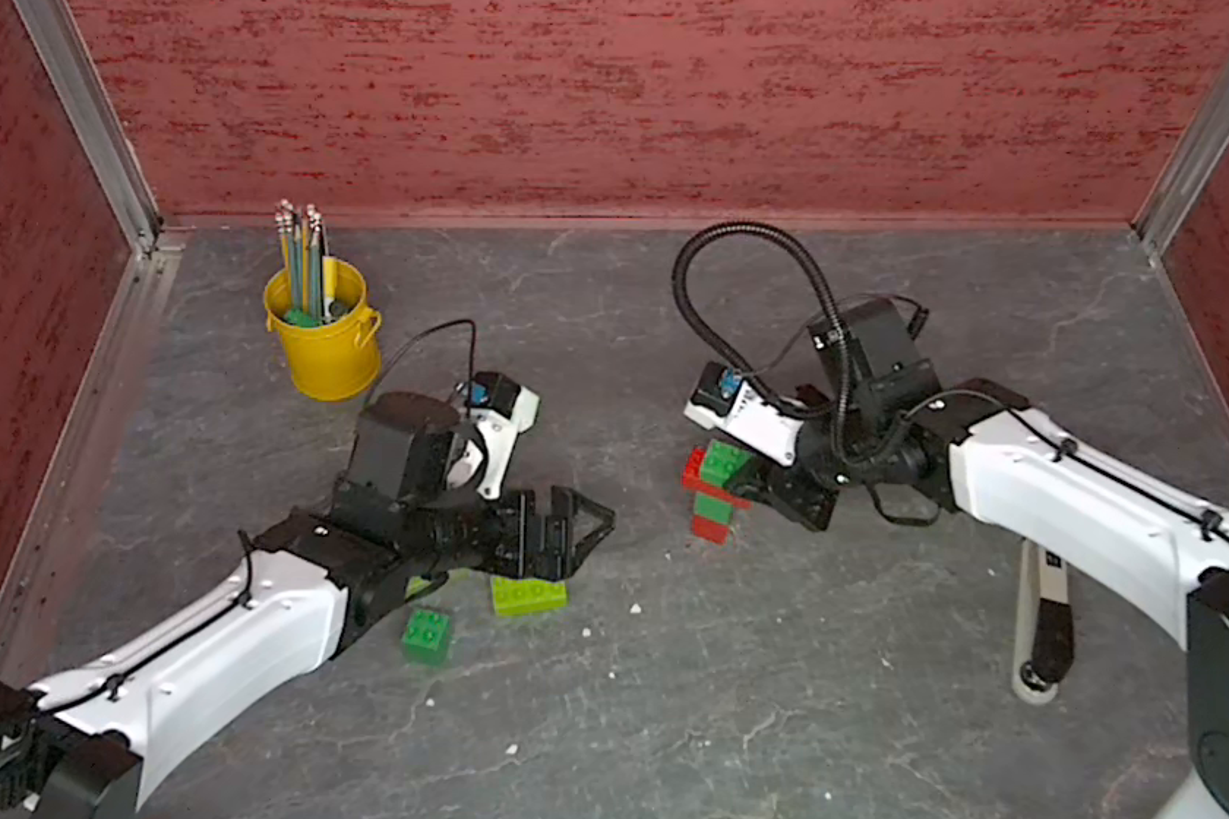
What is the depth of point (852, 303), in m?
1.167
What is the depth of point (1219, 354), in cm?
115.7
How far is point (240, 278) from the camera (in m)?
1.177
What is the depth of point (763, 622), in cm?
93.4
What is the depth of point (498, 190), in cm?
122.7
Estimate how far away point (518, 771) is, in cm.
85.0
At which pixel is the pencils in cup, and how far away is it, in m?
(305, 261), 1.008 m
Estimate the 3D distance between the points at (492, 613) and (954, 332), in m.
0.577
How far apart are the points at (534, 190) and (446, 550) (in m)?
0.589
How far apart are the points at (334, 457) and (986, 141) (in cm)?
77.5
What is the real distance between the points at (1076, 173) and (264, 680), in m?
1.032
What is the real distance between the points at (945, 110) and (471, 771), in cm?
80.6
